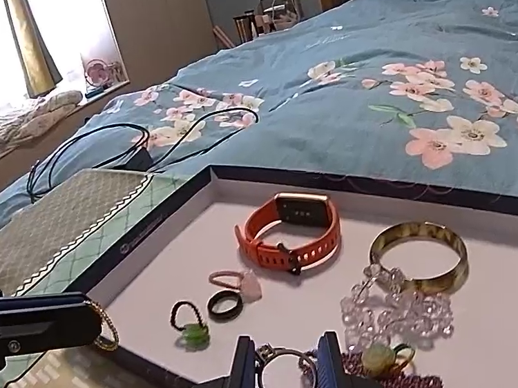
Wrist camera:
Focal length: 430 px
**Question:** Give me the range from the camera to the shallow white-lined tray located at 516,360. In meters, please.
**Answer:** 0.186

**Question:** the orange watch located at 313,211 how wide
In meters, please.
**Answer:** 0.068

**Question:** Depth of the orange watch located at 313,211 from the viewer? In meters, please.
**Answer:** 0.299

